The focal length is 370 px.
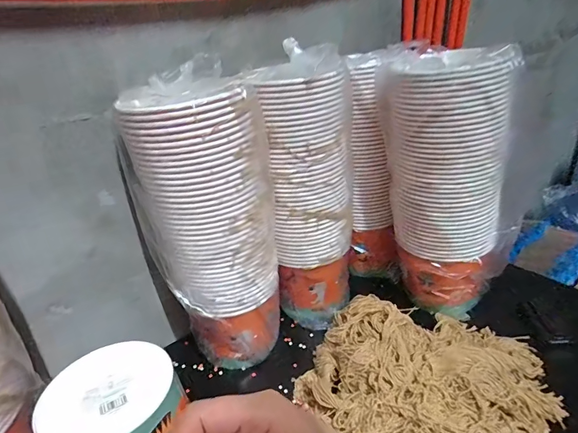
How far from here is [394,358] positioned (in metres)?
0.537

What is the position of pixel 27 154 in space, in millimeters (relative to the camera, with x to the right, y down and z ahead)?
(-340, -81, 484)

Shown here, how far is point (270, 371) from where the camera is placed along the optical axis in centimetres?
61.8

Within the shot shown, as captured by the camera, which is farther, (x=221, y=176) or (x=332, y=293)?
(x=332, y=293)

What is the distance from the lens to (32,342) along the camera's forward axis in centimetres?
55.0

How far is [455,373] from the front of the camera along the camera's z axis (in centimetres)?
52.1

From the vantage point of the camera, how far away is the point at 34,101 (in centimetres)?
47.2

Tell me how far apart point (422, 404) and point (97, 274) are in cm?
52.2

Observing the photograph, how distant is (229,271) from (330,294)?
0.810ft

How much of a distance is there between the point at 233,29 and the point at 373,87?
245 mm

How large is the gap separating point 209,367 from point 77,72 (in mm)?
493

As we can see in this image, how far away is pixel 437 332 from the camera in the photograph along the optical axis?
63.3 cm

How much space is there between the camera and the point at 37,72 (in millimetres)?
465

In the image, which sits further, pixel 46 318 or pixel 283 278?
pixel 283 278

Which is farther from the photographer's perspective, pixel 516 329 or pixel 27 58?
pixel 516 329

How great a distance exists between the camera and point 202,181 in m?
0.465

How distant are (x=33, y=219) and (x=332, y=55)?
0.472 m

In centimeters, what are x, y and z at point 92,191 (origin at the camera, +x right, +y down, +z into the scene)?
(-28.9, -3.8, 55.1)

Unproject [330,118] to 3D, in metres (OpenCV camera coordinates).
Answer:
(0.062, -0.145, 0.549)

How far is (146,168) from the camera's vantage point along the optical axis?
456mm

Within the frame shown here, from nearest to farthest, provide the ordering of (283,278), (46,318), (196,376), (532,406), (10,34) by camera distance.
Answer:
(10,34), (532,406), (46,318), (196,376), (283,278)

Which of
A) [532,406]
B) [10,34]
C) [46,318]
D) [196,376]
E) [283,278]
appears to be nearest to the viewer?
[10,34]

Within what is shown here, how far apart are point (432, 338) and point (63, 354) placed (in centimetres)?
58.6
